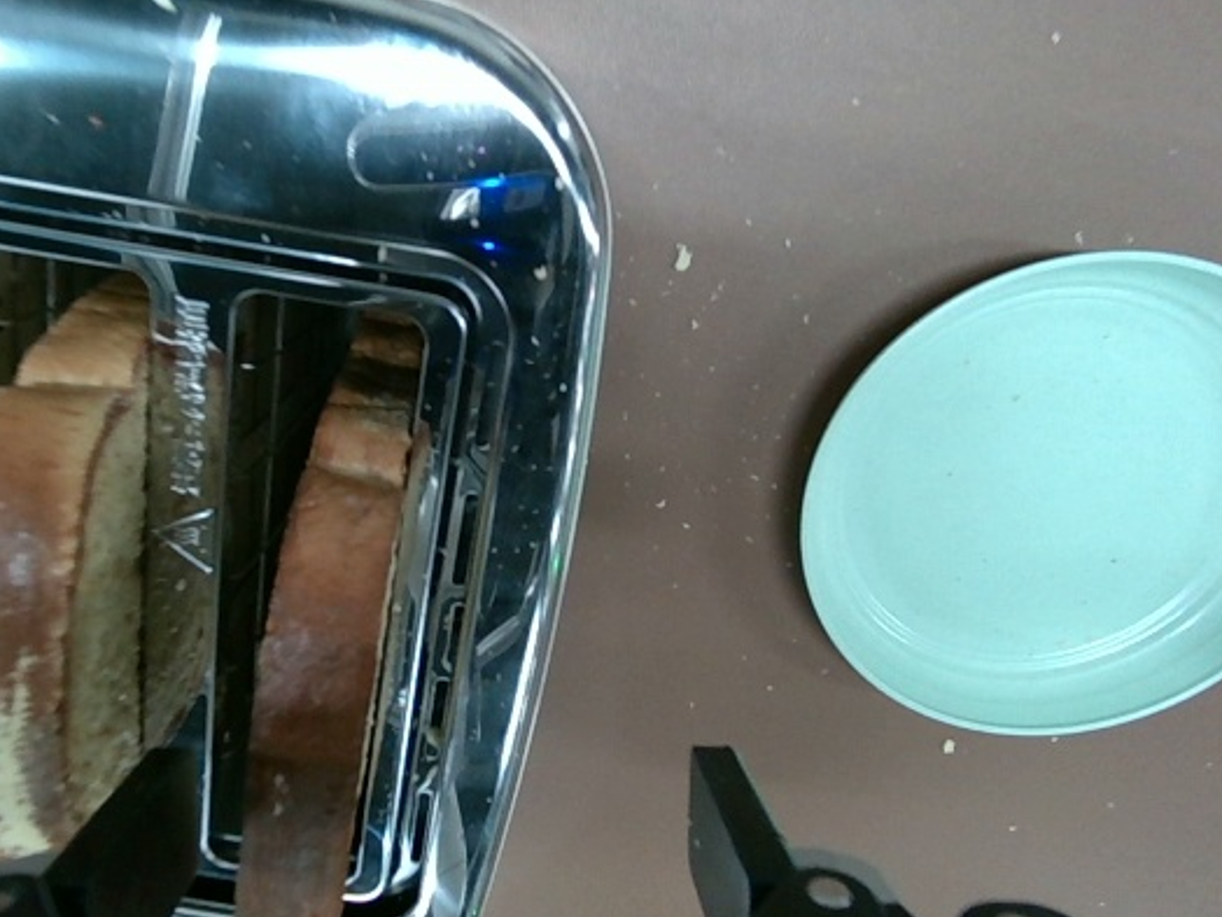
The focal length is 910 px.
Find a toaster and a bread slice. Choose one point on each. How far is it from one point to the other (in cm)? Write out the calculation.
Toaster: at (290, 141), depth ~ 15.5 cm
Bread slice: at (336, 565), depth ~ 15.0 cm
Gap in the image plane ~ 7.3 cm
Depth gap = 15.5 - 15.0 = 0.5 cm
Total distance = sqrt(gap in the image plane**2 + depth gap**2) = sqrt(7.3**2 + 0.5**2) = 7.3 cm
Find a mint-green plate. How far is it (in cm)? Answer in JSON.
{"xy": [1020, 526], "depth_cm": 35.8}
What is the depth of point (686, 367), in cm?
35.2
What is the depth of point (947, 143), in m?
0.320
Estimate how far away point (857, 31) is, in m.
0.310
